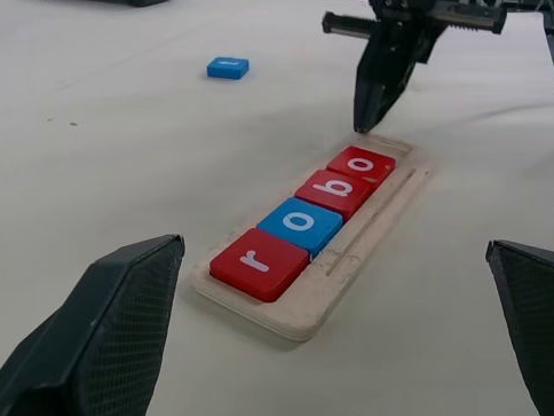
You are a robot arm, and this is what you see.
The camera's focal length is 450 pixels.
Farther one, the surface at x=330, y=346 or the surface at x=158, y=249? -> surface at x=330, y=346
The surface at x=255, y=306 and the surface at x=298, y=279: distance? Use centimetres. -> 2.3
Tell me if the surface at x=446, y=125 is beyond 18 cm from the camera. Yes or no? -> Yes.
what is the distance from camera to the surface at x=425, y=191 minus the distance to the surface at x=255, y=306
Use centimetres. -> 7.9
